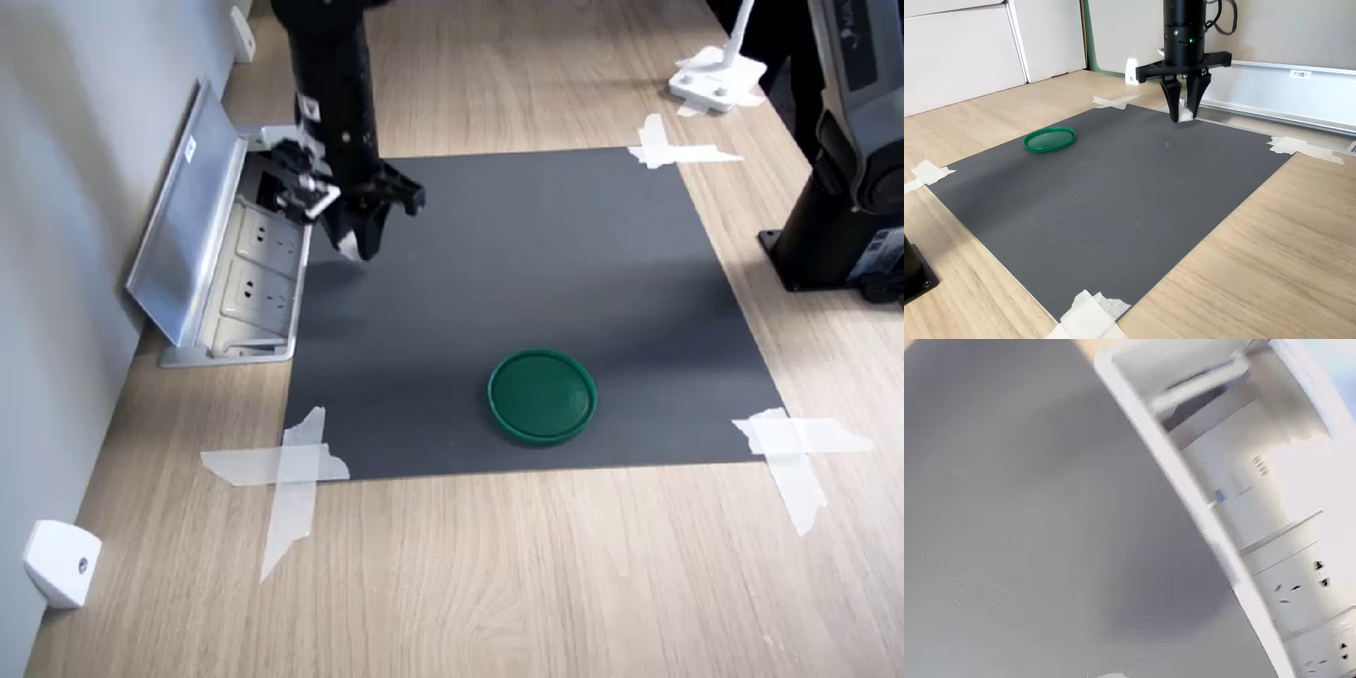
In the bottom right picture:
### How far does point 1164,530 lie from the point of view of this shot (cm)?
11 centimetres.

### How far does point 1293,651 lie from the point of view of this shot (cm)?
23 centimetres.

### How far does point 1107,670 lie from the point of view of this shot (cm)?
11 centimetres.

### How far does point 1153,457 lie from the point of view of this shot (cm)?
11 centimetres.

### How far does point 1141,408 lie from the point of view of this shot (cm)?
11 centimetres.

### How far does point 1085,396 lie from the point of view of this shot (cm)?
12 centimetres.

